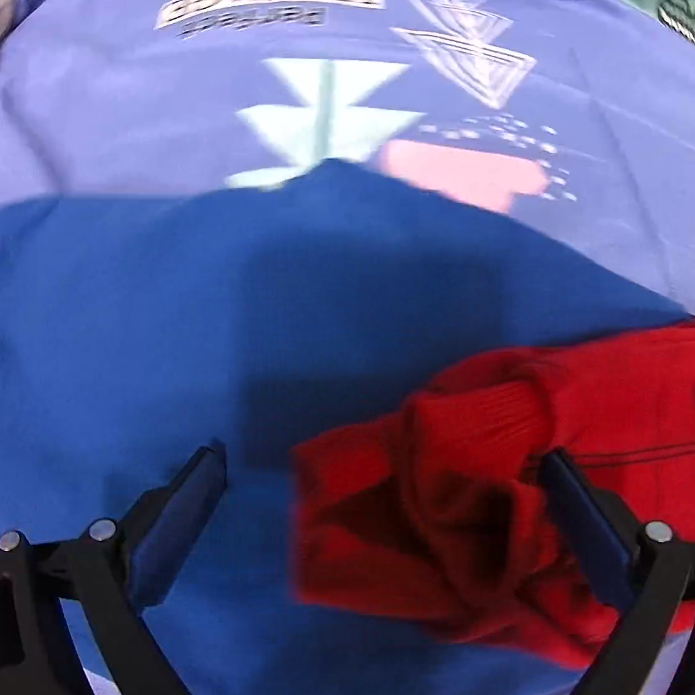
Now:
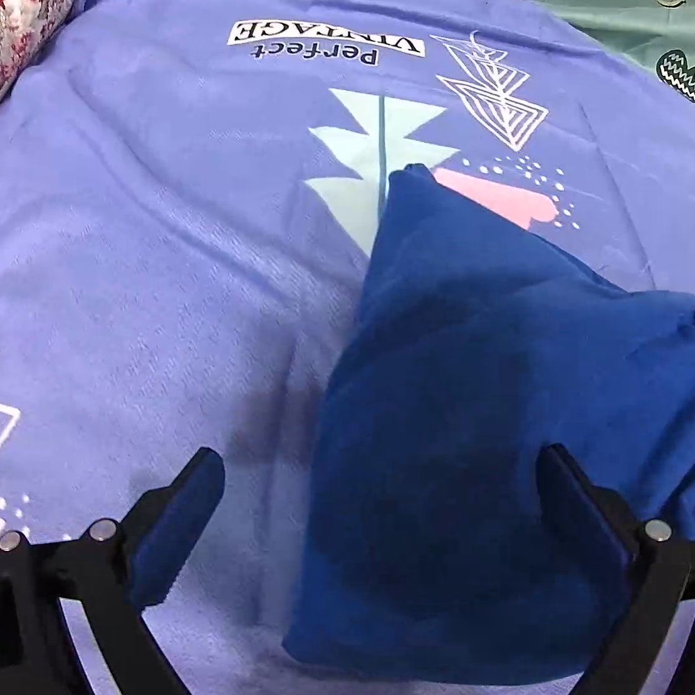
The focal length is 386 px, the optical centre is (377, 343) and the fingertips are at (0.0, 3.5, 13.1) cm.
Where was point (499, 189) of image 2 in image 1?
[472, 158]
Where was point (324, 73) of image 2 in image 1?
[262, 42]
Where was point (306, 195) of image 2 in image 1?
[227, 192]
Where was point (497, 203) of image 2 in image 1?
[470, 177]
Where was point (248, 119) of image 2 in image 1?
[173, 109]
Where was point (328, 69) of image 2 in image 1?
[267, 37]
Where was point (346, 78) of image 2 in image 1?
[286, 44]
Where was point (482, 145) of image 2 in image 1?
[453, 106]
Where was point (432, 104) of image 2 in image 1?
[390, 62]
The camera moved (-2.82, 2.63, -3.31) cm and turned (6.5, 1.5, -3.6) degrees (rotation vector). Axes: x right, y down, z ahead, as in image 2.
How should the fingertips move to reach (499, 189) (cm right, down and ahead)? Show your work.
Match in image 1: (472, 158)
Lens distortion: too large to triangulate
Depth by eye ≈ 22.8 cm
Right of the camera ≈ 7.9 cm
Down from the camera ≈ -10.0 cm
Offset = (right, down, depth) - fingertips = (7.9, -10.0, 22.8) - (0.0, 3.5, 13.1) = (7.9, -13.5, 9.7) cm
Would closing now pinch that exact spot? no
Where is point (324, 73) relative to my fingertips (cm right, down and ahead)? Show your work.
Match in image 1: (262, 42)
Lens distortion: too large to triangulate
Depth by eye ≈ 23.8 cm
Right of the camera ≈ -3.9 cm
Down from the camera ≈ -20.4 cm
Offset = (right, down, depth) - fingertips = (-3.9, -20.4, 23.8) - (0.0, 3.5, 13.1) = (-3.9, -23.9, 10.7) cm
Would closing now pinch that exact spot? no
